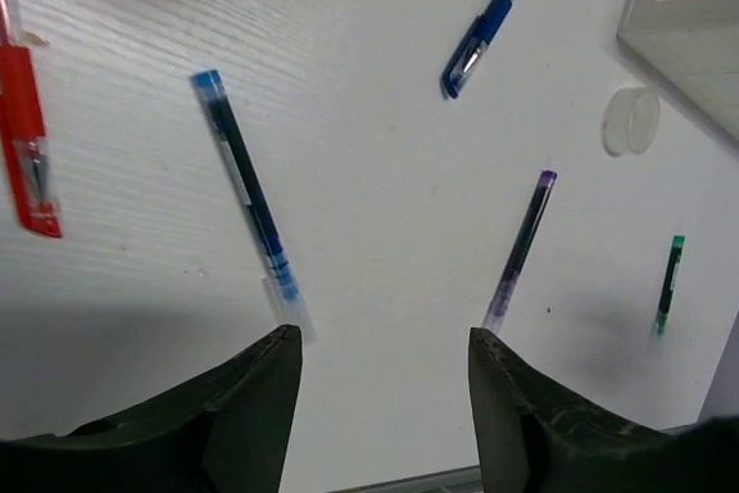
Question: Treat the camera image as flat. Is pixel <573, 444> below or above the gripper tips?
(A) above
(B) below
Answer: (B)

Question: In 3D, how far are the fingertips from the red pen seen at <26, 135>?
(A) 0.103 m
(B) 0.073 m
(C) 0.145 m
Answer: (C)

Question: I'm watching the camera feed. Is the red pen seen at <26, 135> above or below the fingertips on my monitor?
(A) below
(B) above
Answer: (B)

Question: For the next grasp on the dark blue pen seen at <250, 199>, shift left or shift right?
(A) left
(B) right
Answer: (A)

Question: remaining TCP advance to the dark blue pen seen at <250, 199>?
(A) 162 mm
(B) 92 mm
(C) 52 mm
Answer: (B)

